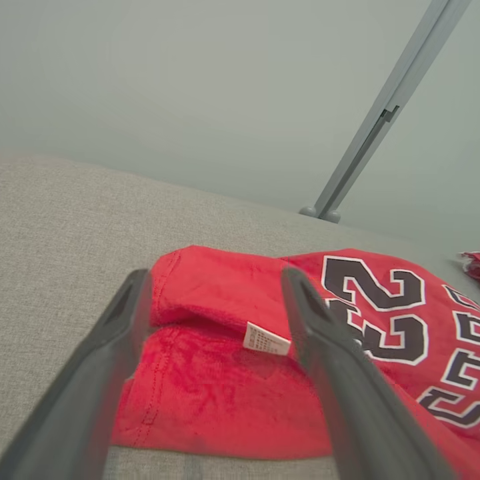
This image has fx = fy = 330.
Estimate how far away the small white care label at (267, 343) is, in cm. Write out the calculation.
Real size ≈ 2.6 cm
Opposite edges: (245, 334), (286, 352)
Size in the image = √((286 - 245)² + (352 - 334)²) = 45 px
Distance from the camera = focal length · real size / size in the image = 330 · 2.6 / 45 = 19.1 cm
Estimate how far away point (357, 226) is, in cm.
84.0
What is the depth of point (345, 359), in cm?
7.0
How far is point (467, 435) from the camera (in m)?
0.209
